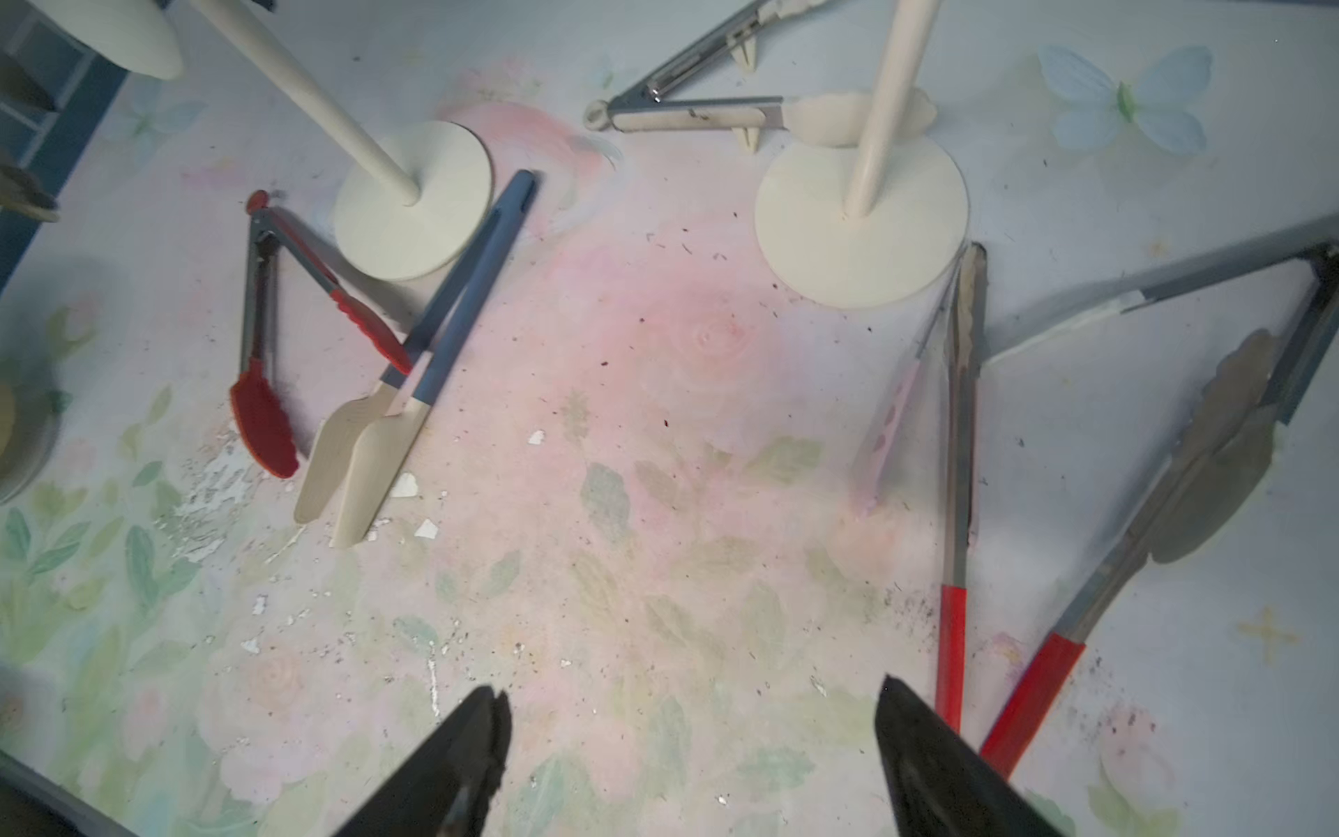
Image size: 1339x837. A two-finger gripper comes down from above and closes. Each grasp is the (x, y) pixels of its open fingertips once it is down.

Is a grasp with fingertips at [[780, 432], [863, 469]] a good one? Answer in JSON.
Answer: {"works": false, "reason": "finger_hits_object"}

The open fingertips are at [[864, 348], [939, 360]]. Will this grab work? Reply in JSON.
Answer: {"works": false, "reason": "slips"}

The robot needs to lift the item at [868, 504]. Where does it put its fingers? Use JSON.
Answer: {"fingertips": [[863, 420], [911, 437]]}

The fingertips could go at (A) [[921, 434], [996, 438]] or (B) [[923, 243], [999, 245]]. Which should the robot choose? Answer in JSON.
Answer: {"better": "A", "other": "slips"}

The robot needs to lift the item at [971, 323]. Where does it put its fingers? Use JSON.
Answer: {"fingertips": [[925, 455], [987, 467]]}

